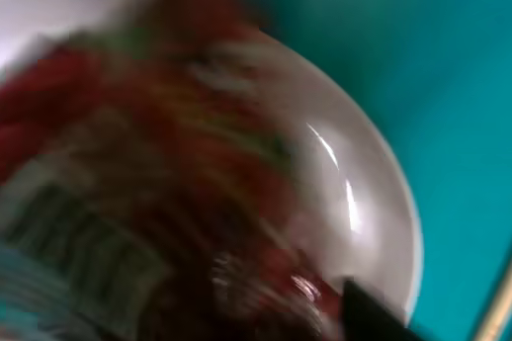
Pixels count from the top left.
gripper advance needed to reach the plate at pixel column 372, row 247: 20 mm.
